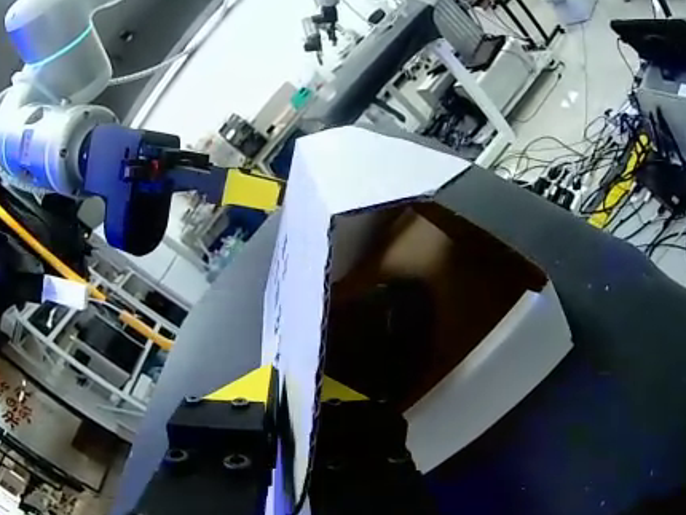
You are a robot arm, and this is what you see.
the point at (53, 488) behind the point at (50, 26) (depth): 83.7 inches
camera-to-point at (15, 246) distance: 28.2 inches
farther target (the point at (492, 501), the point at (219, 211)): the point at (219, 211)
deeper object, the point at (197, 117) vs the point at (153, 404): the point at (197, 117)
the point at (219, 211) ↔ the point at (15, 246) distance: 149.6 inches
